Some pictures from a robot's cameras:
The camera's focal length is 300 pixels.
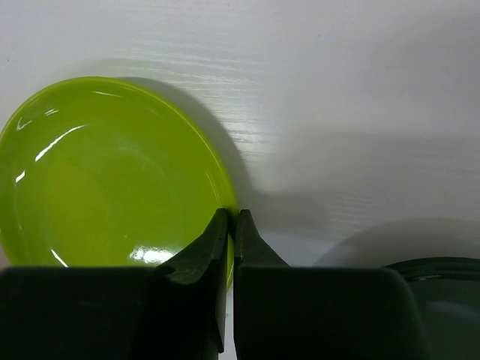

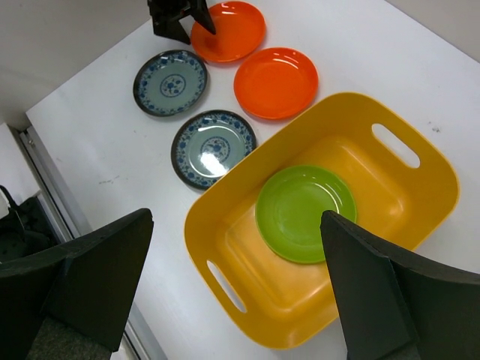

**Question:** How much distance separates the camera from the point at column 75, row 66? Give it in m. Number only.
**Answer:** 0.617

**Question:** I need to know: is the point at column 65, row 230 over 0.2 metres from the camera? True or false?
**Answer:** true

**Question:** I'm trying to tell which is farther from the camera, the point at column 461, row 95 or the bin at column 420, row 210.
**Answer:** point at column 461, row 95

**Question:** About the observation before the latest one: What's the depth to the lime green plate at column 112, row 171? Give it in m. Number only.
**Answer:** 0.155

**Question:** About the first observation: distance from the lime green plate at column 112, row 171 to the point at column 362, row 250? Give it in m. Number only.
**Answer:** 0.134

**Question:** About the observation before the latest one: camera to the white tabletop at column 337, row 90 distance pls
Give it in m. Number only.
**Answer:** 0.132

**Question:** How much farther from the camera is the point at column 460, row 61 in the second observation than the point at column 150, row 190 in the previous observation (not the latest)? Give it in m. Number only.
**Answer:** 0.350

